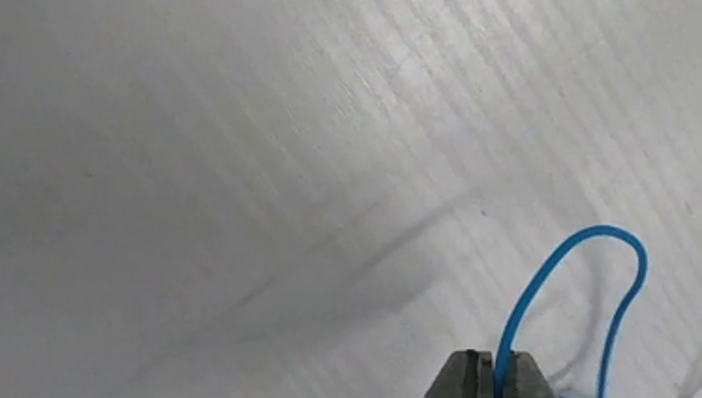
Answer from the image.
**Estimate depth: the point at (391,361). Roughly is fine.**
17 centimetres

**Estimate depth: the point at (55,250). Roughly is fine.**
16 centimetres

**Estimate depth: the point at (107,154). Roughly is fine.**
15 centimetres

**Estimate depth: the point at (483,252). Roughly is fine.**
17 centimetres

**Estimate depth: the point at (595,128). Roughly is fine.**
16 centimetres

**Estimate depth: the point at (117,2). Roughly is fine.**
15 centimetres

